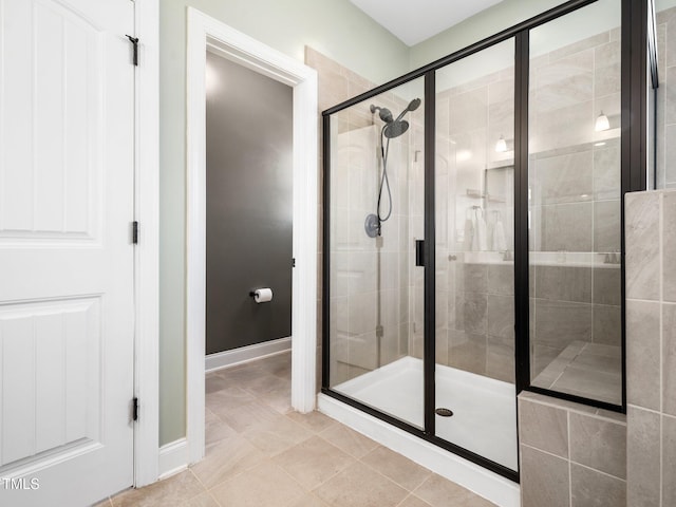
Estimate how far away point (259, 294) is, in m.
3.027
